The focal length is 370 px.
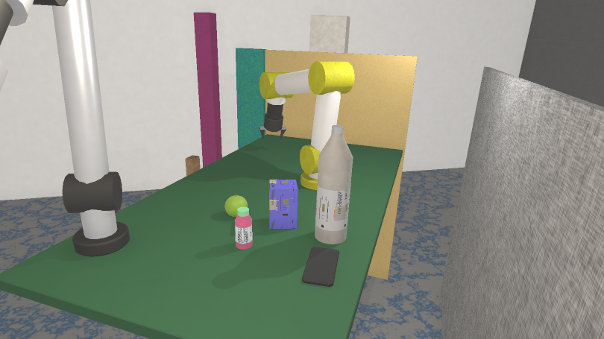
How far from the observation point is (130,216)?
3.578 ft

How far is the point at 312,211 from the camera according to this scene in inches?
45.70

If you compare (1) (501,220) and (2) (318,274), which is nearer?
(2) (318,274)

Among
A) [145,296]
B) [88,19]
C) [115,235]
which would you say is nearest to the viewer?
[145,296]

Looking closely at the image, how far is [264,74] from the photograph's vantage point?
1.49 m

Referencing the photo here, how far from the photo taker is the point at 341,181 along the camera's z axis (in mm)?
921

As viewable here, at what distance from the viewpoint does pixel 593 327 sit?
0.44m

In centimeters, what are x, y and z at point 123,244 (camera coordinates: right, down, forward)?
(-45.0, 19.0, 92.2)

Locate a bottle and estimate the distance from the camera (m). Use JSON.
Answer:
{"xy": [333, 188], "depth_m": 0.925}

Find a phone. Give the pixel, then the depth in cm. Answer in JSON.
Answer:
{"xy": [321, 267], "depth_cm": 86.0}

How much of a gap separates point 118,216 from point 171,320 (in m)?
0.52

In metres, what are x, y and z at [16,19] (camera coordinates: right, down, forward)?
(-0.360, -0.189, 0.463)

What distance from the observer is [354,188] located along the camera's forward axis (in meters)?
1.36

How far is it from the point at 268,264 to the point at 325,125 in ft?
1.85

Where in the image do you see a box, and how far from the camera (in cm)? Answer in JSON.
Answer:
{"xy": [282, 203], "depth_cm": 102.2}

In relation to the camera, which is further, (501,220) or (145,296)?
(501,220)

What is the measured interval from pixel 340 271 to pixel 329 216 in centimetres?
15.0

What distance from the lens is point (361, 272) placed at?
86.0 cm

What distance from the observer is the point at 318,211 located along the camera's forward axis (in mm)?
972

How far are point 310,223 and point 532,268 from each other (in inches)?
22.68
